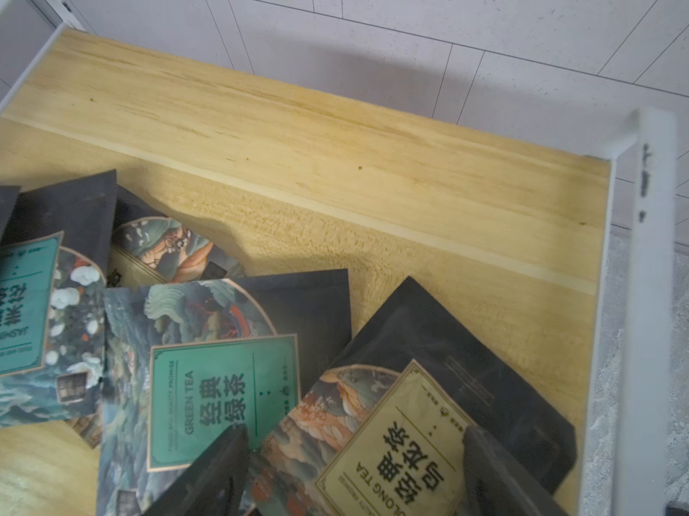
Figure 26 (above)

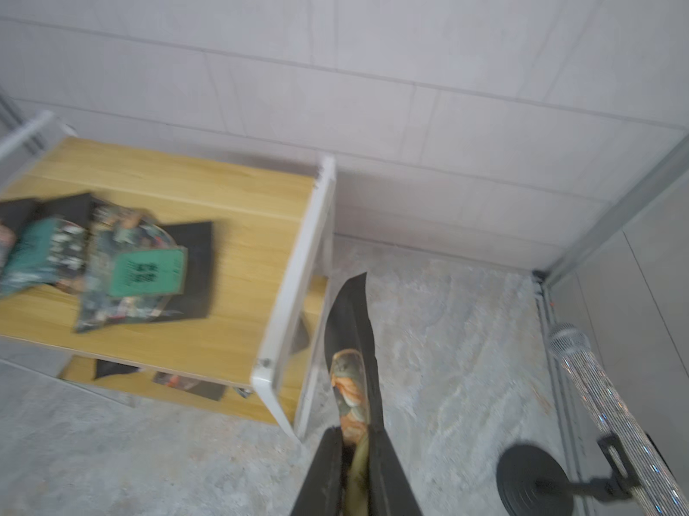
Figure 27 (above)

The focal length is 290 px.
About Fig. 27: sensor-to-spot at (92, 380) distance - 352 millimetres.
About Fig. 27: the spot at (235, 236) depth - 259 millimetres.
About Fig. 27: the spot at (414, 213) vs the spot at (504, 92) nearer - The spot at (504, 92).
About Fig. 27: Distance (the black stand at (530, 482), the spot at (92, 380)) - 614 millimetres.
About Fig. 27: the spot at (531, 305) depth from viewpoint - 605 millimetres.
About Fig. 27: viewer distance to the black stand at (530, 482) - 410 millimetres.
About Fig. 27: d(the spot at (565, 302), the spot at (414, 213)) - 369 millimetres.
